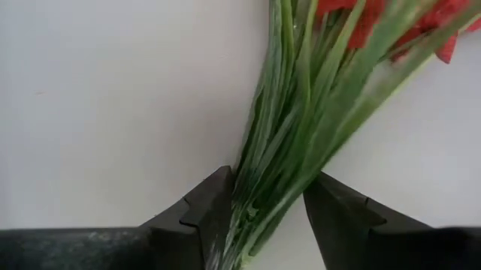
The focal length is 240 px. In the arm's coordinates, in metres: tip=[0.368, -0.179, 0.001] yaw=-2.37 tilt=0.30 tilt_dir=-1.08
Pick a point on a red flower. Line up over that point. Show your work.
Red flower: at (358, 40)
Going straight down, the gripper lands at: (267, 177)
Gap right in the image ≈ 0.035 m
Gap up in the image ≈ 0.059 m
Image right, in the arm's axes = (cos(yaw), sin(yaw)) = (cos(-2.37), sin(-2.37)) = (-0.717, -0.697)
Image up, in the arm's axes = (-sin(yaw), cos(yaw)) = (0.697, -0.717)
Move = gap right × image right + gap up × image up = 0.035 × (-0.717, -0.697) + 0.059 × (0.697, -0.717) = (0.016, -0.067) m
New position = tip + move = (0.368, -0.179) + (0.016, -0.067) = (0.384, -0.246) m
Distance to move = √(0.016² + (-0.067)²) = 0.069 m
Already lined up (within 0.02 m)? 0.069 ≥ 0.02, so no
